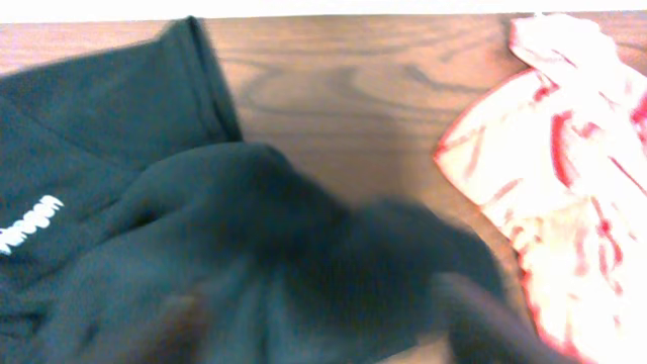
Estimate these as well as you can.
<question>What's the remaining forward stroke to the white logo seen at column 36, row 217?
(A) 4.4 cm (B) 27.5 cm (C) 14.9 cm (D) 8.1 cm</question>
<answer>C</answer>
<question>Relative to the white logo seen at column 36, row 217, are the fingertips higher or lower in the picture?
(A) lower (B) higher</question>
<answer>A</answer>
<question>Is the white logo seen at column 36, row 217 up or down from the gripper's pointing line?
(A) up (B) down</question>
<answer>B</answer>
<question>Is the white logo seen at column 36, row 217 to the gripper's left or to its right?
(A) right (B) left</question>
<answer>B</answer>
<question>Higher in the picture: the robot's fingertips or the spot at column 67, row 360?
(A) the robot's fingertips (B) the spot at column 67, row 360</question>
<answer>A</answer>
